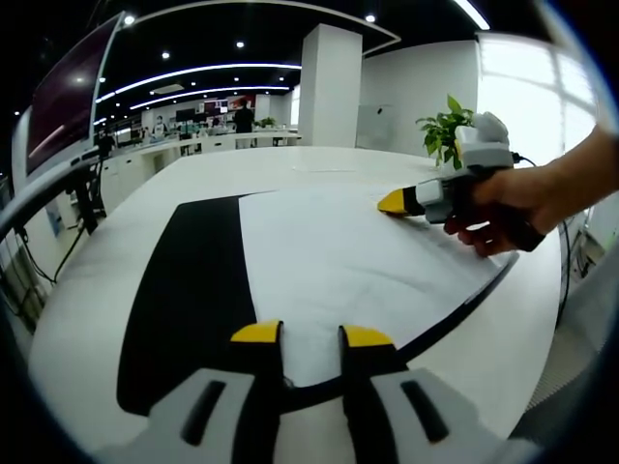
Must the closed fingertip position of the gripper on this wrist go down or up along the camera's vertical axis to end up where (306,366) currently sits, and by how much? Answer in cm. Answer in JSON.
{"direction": "down", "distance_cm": 1.8}

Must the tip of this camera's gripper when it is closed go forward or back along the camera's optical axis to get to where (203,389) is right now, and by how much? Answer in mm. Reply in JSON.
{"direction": "back", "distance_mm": 71}

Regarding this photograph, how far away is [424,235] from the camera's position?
0.219m

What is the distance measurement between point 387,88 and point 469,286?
3.798 metres

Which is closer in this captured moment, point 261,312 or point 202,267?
point 261,312

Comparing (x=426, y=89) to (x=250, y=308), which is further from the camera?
(x=426, y=89)

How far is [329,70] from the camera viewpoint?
2175 mm

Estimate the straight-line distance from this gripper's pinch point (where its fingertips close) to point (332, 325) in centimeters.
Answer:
1.3

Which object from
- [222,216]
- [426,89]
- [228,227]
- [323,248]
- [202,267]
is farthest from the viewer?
[426,89]

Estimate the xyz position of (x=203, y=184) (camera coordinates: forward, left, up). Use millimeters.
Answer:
(395, 238, 104)

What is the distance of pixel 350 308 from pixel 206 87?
284.98 inches

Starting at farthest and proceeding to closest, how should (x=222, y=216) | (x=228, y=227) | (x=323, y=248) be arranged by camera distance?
(x=222, y=216) > (x=228, y=227) > (x=323, y=248)

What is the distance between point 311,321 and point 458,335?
11.4cm

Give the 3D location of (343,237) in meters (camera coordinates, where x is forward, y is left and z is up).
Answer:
(0.218, -0.035, -0.006)

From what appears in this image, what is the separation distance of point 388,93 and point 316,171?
133.75 inches

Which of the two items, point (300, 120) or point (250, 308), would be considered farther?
point (300, 120)

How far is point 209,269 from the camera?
0.167m

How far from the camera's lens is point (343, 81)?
233.7cm

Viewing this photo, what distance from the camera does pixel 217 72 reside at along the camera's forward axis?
392.6 centimetres

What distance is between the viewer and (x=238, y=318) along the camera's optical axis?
4.94 inches

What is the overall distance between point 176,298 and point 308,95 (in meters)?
3.135

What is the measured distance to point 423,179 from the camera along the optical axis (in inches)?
22.12

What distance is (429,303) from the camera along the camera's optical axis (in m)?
0.132

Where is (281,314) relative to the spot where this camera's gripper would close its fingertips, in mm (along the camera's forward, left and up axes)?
(15, 24, 2)

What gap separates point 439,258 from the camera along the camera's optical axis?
0.180 m

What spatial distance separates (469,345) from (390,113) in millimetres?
3501

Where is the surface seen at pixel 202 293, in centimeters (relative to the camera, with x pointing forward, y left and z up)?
(14.1, 8.7, -5.0)
